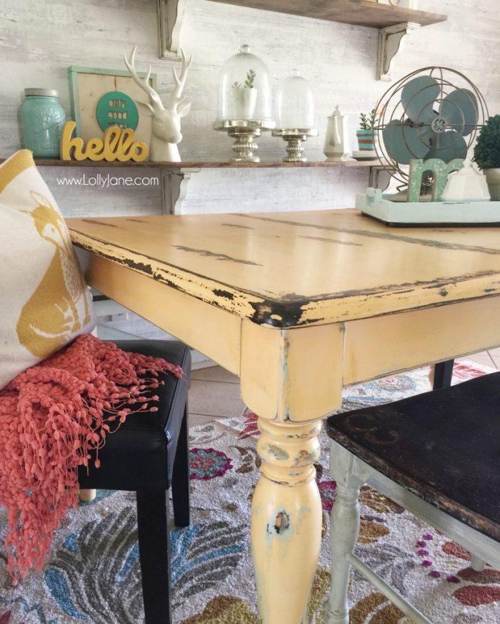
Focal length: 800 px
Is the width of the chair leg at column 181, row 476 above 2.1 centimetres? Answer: yes
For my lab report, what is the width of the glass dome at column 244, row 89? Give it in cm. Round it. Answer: 16 centimetres
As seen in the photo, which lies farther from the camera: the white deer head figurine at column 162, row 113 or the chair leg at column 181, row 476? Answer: the white deer head figurine
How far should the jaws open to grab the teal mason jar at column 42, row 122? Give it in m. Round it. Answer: 0.12 metres
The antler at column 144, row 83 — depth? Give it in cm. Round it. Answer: 231 centimetres
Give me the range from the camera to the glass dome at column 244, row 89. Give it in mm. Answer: 2424 millimetres
